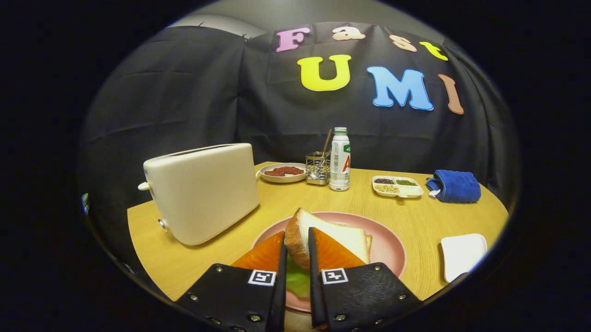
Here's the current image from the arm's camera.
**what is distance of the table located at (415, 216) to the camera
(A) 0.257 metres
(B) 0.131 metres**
A

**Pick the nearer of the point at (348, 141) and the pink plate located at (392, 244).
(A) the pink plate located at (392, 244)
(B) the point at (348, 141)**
A

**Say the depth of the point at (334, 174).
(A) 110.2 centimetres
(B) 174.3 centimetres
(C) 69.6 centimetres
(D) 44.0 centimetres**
D

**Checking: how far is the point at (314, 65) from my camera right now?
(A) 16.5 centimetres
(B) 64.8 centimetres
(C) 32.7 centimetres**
B

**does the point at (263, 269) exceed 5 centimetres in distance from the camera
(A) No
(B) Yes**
B

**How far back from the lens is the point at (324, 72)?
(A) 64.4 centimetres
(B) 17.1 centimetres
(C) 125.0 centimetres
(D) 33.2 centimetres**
A

